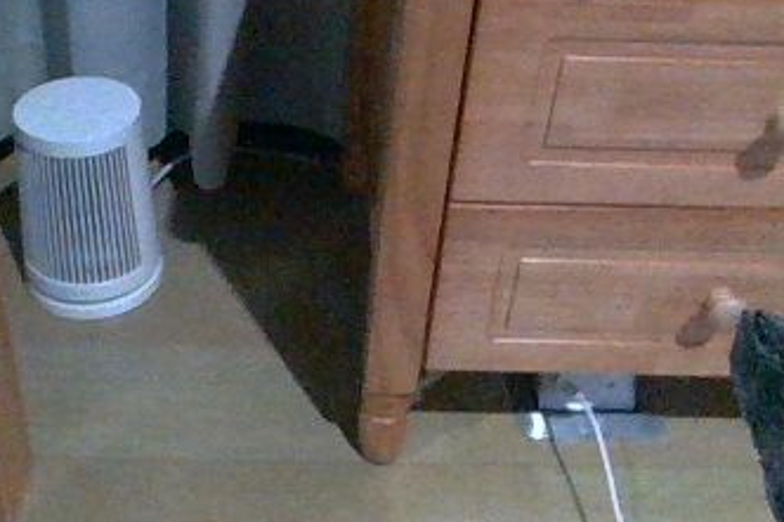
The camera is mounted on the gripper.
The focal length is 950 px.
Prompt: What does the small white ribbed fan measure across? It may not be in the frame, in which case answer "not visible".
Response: 11.9 cm.

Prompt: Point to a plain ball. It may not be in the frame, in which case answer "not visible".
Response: not visible

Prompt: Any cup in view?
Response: No.

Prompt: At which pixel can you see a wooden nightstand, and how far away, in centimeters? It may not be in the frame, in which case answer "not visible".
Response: column 697, row 102, 51.7 cm

